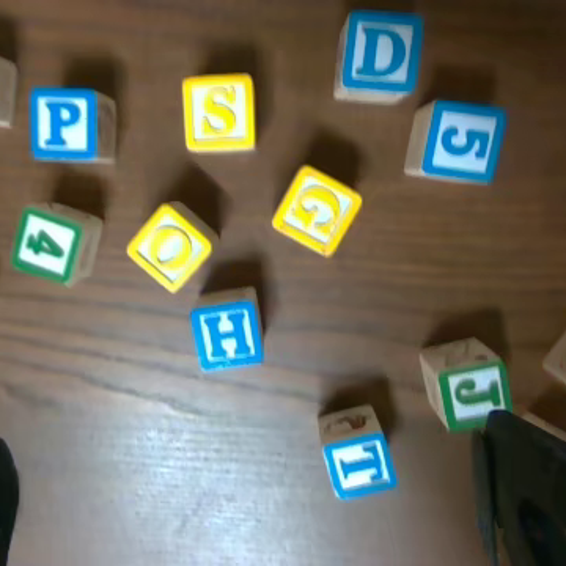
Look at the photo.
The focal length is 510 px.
[request] Suppose the block at column 321, row 205 leans over sideways onto the yellow cube at column 220, row 123. Which side of the block at column 321, row 205 should be propped, left or right, camera's view?
[reply] Left
[request] Which side edge of the image is the yellow cube at column 220, row 123 not nearer to than the block at column 321, row 205, right or left?
[reply] Right
